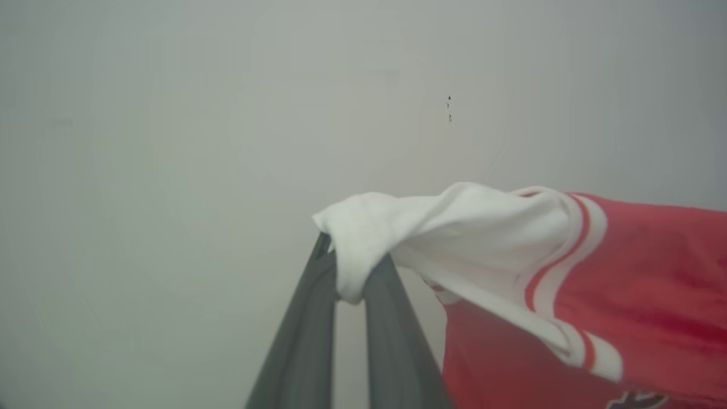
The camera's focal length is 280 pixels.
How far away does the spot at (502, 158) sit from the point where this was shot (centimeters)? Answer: Depth: 41.9 centimeters.
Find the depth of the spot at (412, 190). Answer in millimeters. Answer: 417 millimeters, roughly.
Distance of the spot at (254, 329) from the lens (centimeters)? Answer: 43.2 centimeters from the camera.
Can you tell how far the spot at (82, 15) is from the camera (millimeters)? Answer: The camera is 326 millimeters from the spot at (82, 15).
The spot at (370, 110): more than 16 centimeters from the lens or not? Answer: Yes
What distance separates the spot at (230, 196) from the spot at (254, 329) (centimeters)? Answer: Best guess: 21.4 centimeters.
